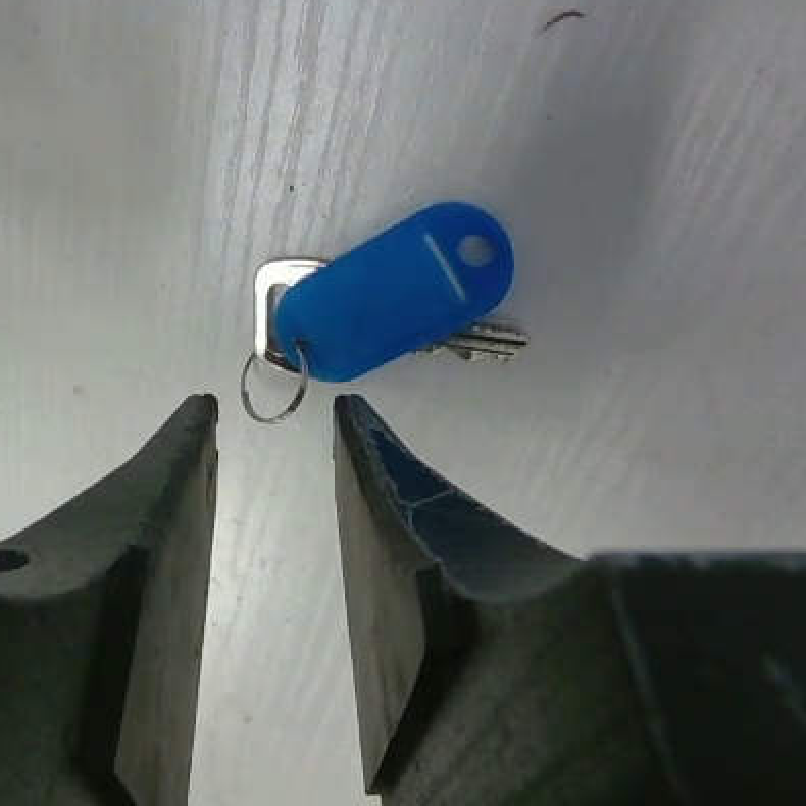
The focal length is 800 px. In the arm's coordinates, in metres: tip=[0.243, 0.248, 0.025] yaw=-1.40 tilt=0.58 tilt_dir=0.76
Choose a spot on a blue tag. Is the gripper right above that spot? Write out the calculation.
Blue tag: pixel (433, 274)
Going straight down, the gripper lands at: (298, 377)
Offset right in the image: about 0.026 m
Offset up in the image: about 0.026 m
Image right, in the arm's axes = (cos(yaw), sin(yaw)) = (cos(-1.40), sin(-1.40)) = (0.170, -0.985)
Image up, in the arm's axes = (-sin(yaw), cos(yaw)) = (0.985, 0.170)
Move = offset right * image right + offset up * image up = 0.026 * (0.170, -0.985) + 0.026 * (0.985, 0.170) = (0.030, -0.021) m
Target = tip + move = (0.243, 0.248) + (0.030, -0.021) = (0.273, 0.227) m
Distance to move = sqrt(0.030^2 + (-0.021)^2) = 0.037 m
Lined up (within 0.02 m)? 0.037 >= 0.02, so no
